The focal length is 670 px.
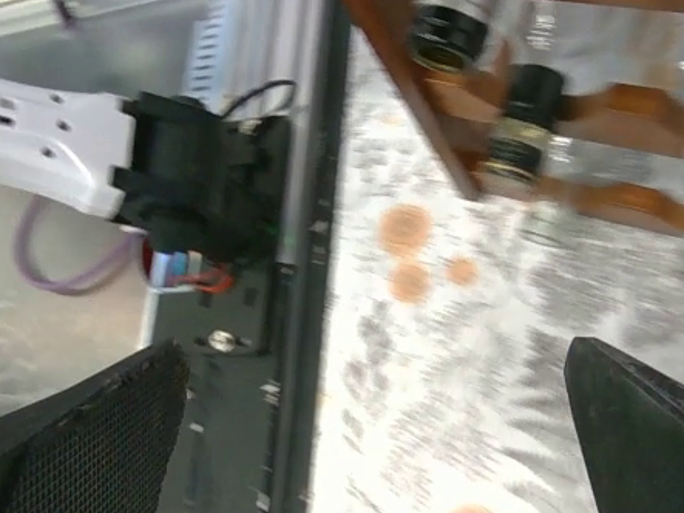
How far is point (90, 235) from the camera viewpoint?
0.62 metres

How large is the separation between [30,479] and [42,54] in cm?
74.2

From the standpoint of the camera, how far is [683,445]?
91mm

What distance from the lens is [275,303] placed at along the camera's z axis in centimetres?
51.5

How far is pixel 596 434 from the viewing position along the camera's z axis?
12.9 centimetres

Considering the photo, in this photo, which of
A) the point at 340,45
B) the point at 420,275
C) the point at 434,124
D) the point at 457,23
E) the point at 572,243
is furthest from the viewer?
the point at 340,45

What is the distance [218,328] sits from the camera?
520mm

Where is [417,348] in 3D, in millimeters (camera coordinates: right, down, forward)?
(53, 64, 461)

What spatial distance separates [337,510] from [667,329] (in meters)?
0.24

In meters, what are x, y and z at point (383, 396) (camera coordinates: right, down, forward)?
(0.029, 0.097, 0.461)

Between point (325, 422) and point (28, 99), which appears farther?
point (325, 422)

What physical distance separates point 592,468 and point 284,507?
371 millimetres

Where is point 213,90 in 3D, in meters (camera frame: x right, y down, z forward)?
(-0.115, -0.149, 0.613)

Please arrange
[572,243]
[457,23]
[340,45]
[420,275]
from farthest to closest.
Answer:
[340,45] → [420,275] → [572,243] → [457,23]

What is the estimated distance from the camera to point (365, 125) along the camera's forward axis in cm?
53.6

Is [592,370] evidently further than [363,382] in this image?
No

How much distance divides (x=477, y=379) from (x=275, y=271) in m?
0.18

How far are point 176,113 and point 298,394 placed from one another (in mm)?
213

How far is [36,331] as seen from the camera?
1.989 feet

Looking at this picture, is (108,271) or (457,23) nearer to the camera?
(457,23)

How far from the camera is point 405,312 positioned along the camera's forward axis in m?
0.47

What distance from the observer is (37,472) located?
88 millimetres

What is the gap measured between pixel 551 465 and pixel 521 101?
226 mm
